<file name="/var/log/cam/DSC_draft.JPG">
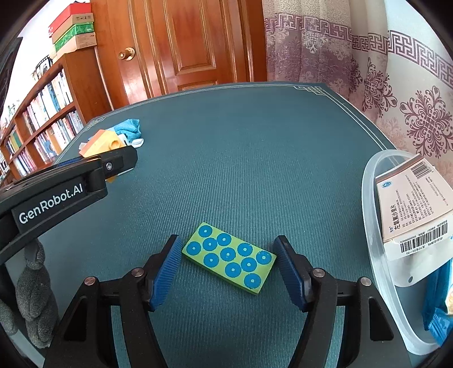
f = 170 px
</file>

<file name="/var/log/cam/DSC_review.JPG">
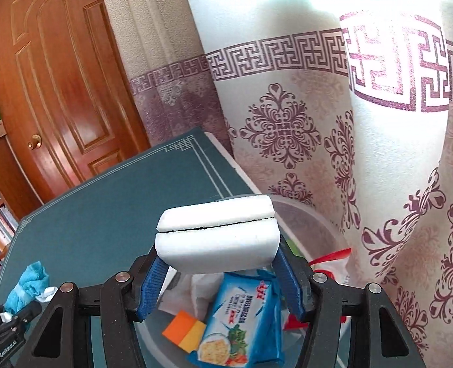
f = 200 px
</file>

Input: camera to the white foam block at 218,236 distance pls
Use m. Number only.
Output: 0.088
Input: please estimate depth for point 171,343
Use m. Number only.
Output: 0.142
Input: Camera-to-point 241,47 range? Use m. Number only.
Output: 0.235
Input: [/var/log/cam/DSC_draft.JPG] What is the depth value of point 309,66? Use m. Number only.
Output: 0.341
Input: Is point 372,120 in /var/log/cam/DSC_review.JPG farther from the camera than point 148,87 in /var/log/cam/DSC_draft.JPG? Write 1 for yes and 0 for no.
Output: 0
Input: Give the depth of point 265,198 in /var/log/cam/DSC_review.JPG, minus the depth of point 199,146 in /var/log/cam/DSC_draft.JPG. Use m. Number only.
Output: -0.122
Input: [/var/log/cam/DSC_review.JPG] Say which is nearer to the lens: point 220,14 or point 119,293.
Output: point 119,293
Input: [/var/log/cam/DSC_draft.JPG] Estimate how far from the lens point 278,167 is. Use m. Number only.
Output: 0.178
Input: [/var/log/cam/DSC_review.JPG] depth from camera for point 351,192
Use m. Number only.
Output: 0.142
